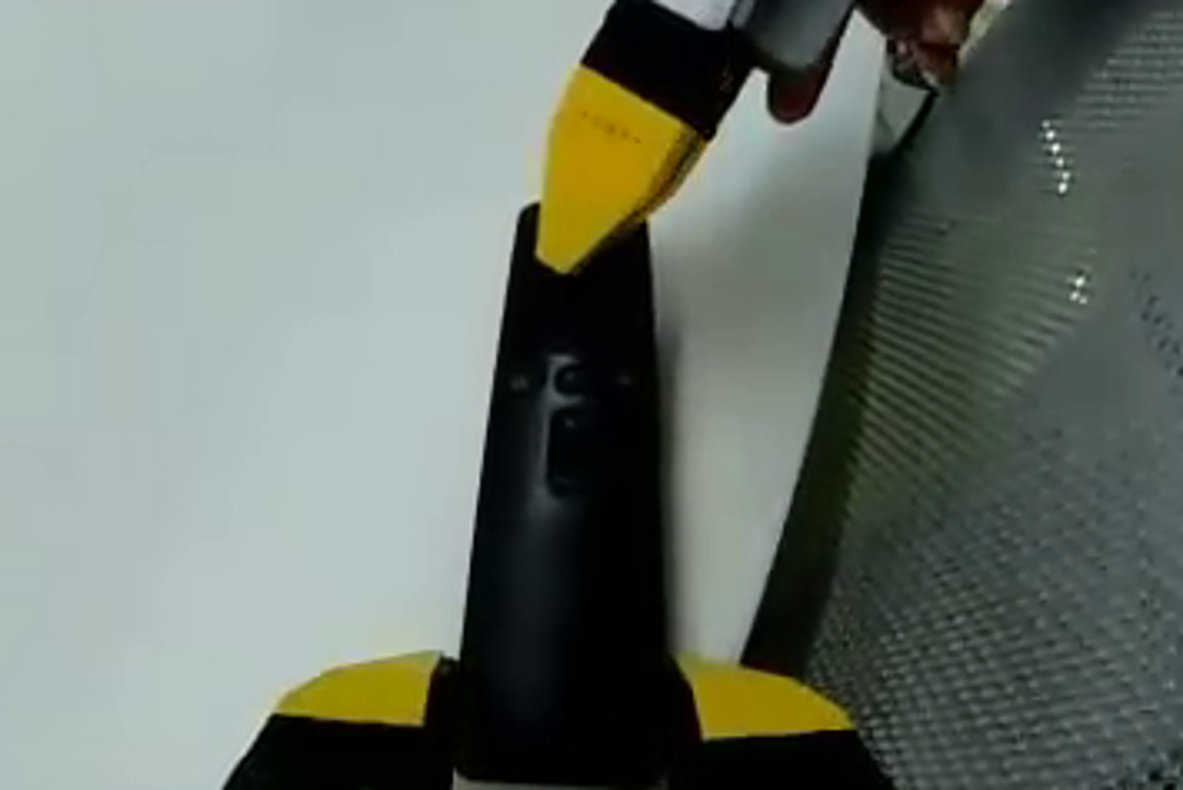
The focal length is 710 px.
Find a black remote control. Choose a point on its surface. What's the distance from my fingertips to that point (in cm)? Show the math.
Where the fingertips would meet: pixel (555, 578), depth ≈ 12.4 cm
Black remote control: pixel (568, 685), depth ≈ 11.0 cm
Ahead = object depth - fingertip depth = 11.0 - 12.4 = -1.4 cm
Right of the fingertips ≈ 0.2 cm
Down from the fingertips ≈ 1.5 cm
Straight-line distance = sqrt(ahead^2 + right^2 + down^2) = sqrt((-1.4)^2 + 0.2^2 + 1.5^2) = 2.1 cm
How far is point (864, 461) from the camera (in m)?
0.17
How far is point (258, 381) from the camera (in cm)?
17.7
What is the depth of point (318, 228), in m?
0.22
